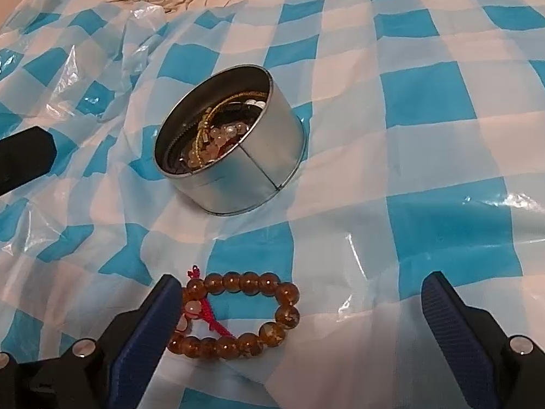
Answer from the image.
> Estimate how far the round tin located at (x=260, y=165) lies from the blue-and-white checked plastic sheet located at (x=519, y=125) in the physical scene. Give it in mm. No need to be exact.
153 mm.
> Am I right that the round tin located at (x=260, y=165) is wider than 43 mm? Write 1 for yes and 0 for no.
1
